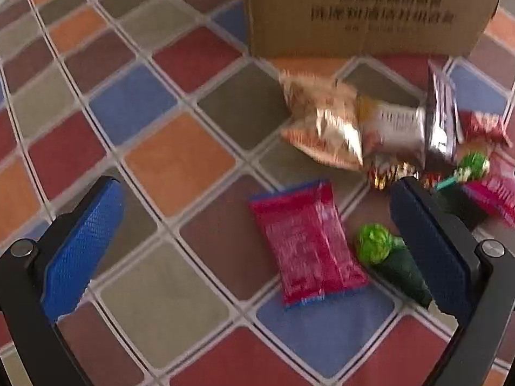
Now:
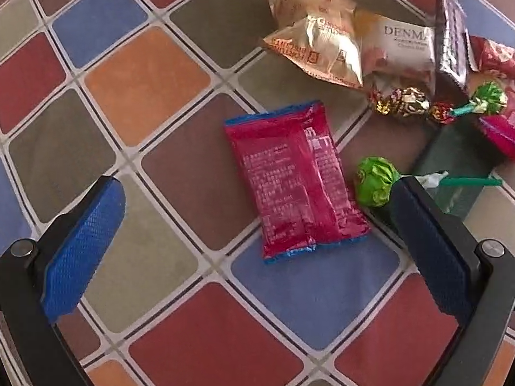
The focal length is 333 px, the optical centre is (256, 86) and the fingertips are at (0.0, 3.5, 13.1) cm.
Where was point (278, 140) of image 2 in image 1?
[293, 213]
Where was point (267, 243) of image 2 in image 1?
[286, 294]
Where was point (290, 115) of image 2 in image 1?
[303, 191]
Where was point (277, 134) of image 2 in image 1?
[293, 208]
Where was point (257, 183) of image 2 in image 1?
[277, 248]
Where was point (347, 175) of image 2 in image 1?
[350, 239]
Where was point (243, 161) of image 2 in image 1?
[265, 230]
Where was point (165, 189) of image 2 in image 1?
[201, 253]
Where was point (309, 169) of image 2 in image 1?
[318, 236]
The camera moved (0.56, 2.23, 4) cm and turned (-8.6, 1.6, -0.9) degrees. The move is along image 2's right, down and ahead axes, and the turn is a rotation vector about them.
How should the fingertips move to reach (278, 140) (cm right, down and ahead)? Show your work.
In image 1: (293, 213)
Lens distortion: too large to triangulate
Estimated depth ≈ 17.0 cm
Right of the camera = (x - centre x) × depth / focal length = (278 - 256) × 17.0 / 333 = 1.1 cm
Down from the camera = (y - centre y) × depth / focal length = (140 - 86) × 17.0 / 333 = 2.8 cm
From the fingertips = (right, down, depth) - fingertips = (1.1, 2.8, 17.0) - (0.0, 3.5, 13.1) = (1.1, -0.7, 3.9) cm
Between the fingers? no
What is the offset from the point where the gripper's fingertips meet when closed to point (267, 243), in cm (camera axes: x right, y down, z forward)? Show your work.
In image 1: (286, 294)
Lens distortion: too large to triangulate
Estimated depth ≈ 14.4 cm
Right of the camera ≈ 0.5 cm
Down from the camera ≈ 7.4 cm
From the fingertips = (right, down, depth) - fingertips = (0.5, 7.4, 14.4) - (0.0, 3.5, 13.1) = (0.5, 3.9, 1.3) cm
Between the fingers? no
